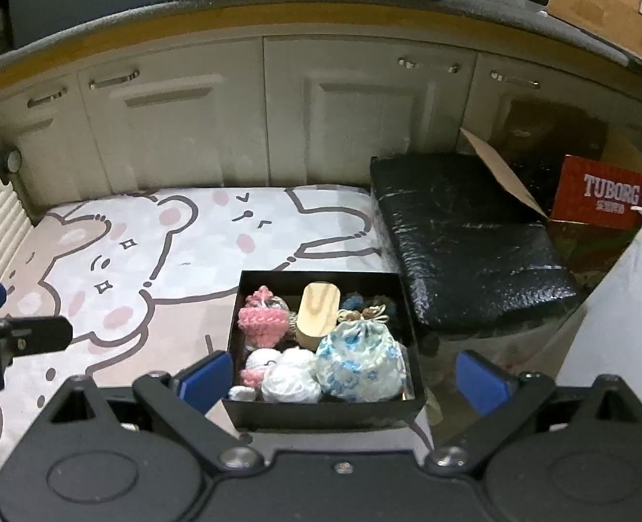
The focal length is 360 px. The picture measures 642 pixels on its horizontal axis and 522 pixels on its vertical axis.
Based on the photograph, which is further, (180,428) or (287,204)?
(287,204)

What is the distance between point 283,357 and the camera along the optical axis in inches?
13.59

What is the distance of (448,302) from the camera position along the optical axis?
40.4 cm

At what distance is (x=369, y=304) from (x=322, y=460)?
37.3 centimetres

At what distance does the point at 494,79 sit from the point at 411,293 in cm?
42.1

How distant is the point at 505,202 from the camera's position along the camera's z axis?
1.689 ft

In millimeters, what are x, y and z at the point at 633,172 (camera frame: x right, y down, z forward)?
(544, -162, 443)

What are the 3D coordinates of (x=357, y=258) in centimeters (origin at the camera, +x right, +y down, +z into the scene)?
(5.6, -0.4, 55.4)

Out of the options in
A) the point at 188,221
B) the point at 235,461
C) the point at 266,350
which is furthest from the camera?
the point at 188,221

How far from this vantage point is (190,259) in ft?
1.782

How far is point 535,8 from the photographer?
0.635m

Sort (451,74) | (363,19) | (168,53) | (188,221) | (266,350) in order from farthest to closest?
(188,221) → (451,74) → (168,53) → (363,19) → (266,350)

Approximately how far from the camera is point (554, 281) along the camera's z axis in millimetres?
411

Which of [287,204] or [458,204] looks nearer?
[458,204]

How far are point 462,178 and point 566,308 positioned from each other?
276 mm

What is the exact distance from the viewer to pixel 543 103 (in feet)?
1.783

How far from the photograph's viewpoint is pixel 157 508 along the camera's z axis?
0.041m

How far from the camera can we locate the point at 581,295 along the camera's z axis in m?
0.393

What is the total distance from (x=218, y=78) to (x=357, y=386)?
50.5 centimetres

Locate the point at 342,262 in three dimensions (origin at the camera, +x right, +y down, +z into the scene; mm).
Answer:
(32, 2, 546)

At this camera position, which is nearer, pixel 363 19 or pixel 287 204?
pixel 363 19

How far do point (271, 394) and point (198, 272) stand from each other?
27.4 centimetres

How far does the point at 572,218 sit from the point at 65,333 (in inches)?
24.98
